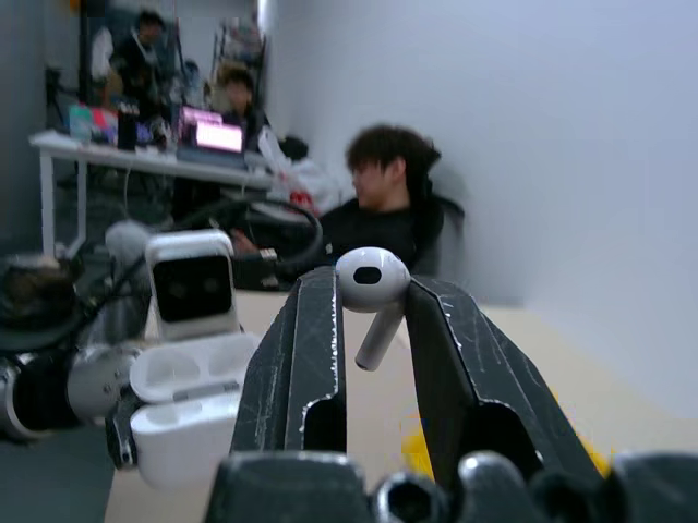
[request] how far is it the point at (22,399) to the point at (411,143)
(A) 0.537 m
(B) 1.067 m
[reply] B
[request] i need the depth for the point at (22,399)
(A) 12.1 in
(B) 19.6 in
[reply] A
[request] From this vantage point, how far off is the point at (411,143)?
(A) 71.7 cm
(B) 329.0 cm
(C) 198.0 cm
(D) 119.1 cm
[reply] D
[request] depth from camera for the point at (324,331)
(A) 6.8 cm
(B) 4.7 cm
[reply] A
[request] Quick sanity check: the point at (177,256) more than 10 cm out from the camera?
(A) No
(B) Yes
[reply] B
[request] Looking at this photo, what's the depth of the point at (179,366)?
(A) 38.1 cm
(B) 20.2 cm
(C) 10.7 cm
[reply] B
